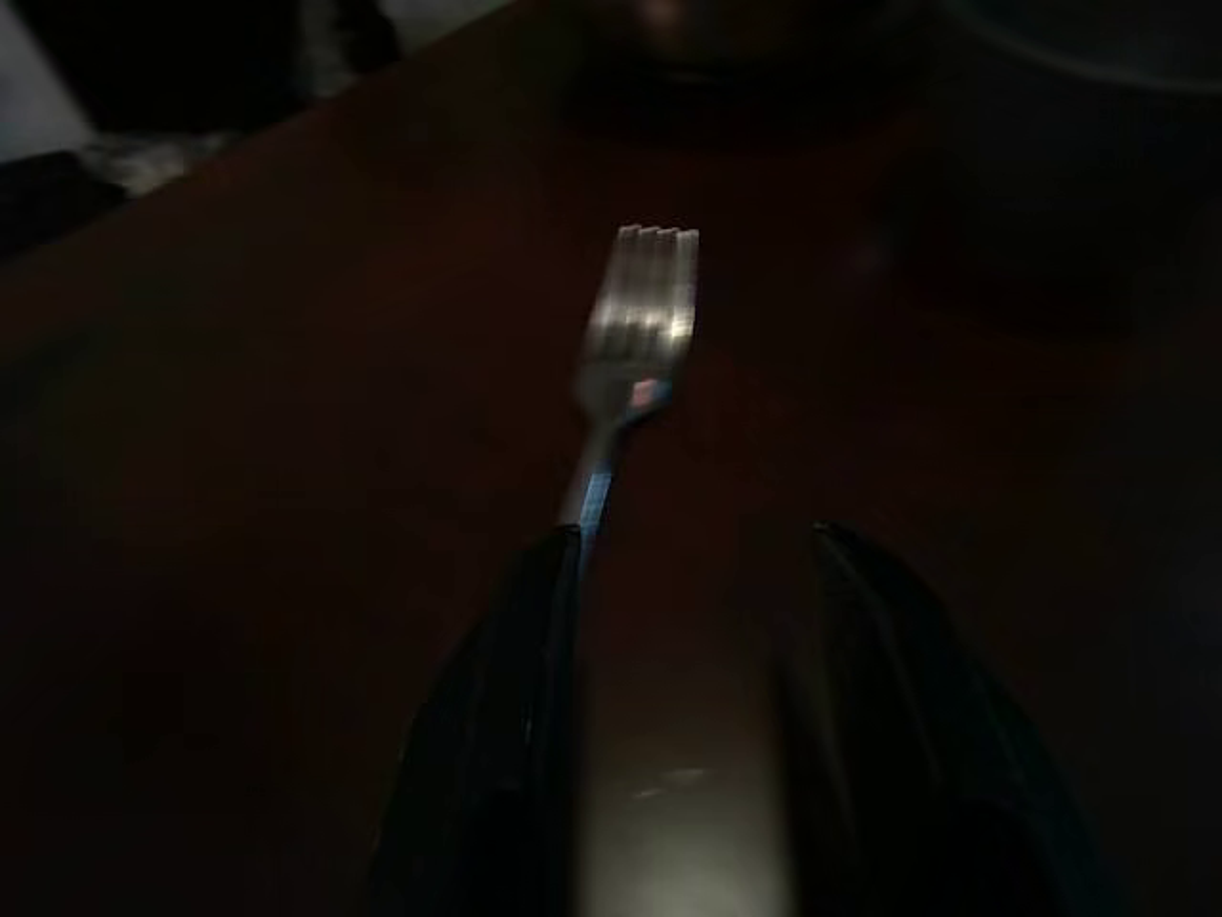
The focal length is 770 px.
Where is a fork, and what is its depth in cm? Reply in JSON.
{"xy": [638, 333], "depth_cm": 16.5}
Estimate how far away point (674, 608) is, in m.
0.136
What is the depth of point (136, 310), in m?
0.204
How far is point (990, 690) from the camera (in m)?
0.075
